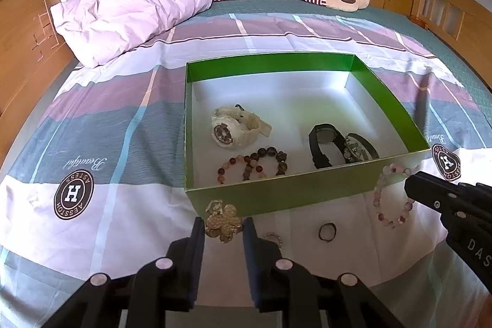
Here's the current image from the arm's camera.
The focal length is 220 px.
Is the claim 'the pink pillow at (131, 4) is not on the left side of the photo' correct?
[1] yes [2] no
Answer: 2
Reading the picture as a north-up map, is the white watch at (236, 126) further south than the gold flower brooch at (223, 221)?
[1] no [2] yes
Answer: 1
